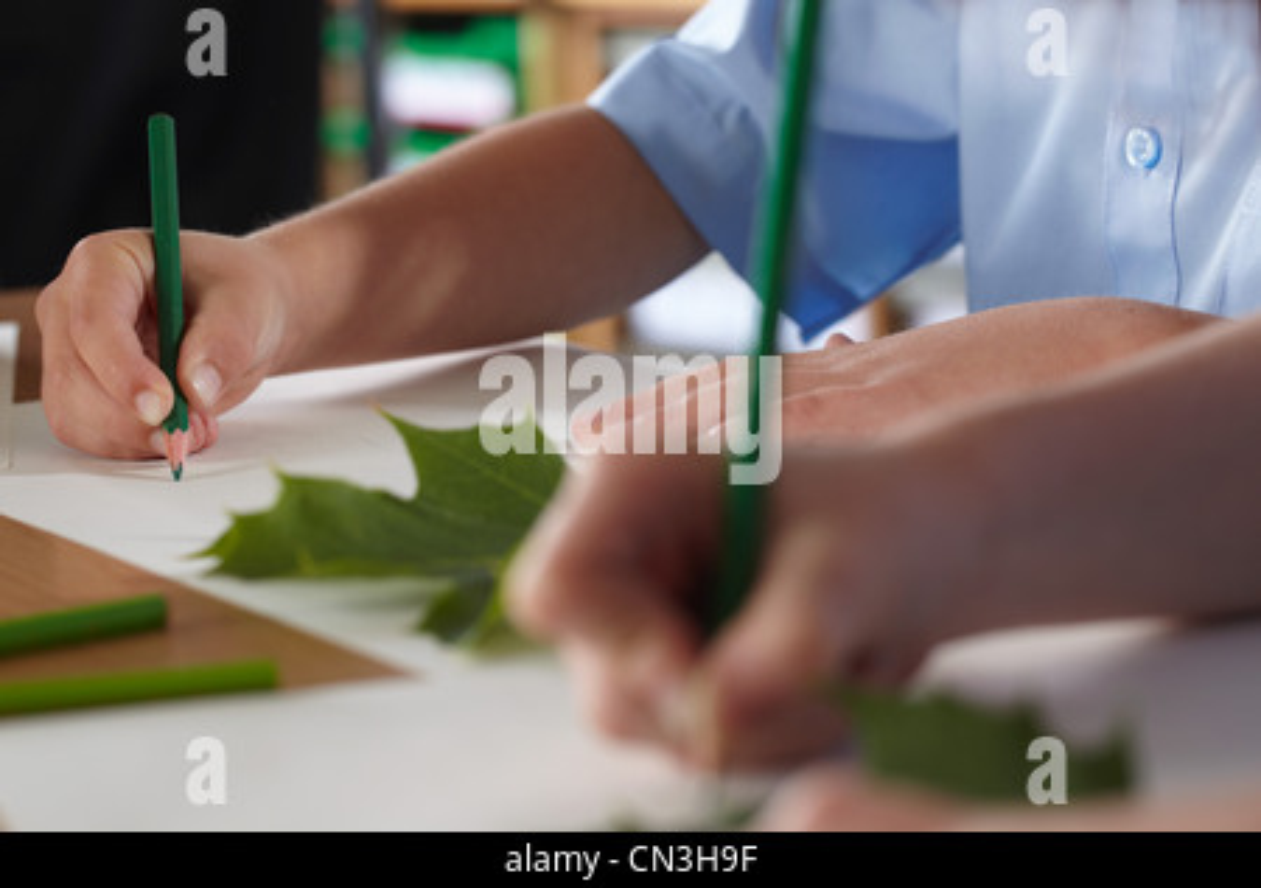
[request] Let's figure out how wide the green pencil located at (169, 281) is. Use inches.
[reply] 0.3in.
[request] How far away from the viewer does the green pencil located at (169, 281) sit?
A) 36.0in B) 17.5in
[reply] A
